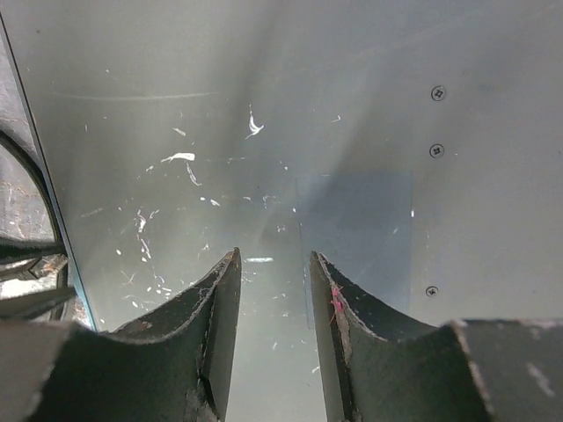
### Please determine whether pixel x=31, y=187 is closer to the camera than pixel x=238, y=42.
no

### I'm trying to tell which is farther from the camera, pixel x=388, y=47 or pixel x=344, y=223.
pixel x=344, y=223

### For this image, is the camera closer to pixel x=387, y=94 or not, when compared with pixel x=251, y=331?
yes

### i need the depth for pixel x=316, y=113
14.8 centimeters

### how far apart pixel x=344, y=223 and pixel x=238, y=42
9.2 centimeters

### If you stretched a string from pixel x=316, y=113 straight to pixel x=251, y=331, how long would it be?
11.7 centimeters

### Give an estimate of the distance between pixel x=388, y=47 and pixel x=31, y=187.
22.9 centimeters

